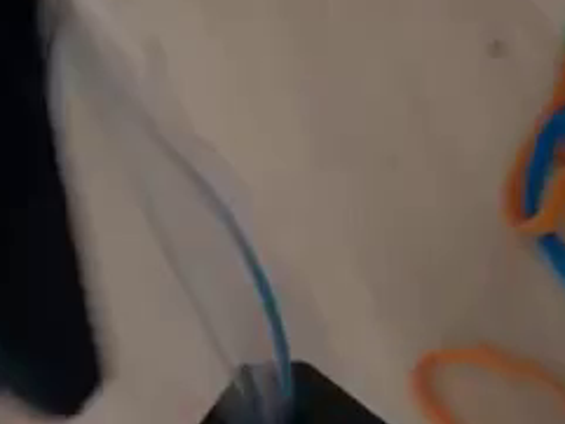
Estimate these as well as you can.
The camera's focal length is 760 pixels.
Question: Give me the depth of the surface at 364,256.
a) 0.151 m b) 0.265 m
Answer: b

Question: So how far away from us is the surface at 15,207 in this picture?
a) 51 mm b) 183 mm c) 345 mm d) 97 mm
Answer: d

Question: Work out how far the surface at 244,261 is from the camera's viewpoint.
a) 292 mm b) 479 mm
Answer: a

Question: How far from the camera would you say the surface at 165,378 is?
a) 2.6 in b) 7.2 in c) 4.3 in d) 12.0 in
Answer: d

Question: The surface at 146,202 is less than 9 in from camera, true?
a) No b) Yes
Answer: a

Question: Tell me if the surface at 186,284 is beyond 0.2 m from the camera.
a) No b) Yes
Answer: b

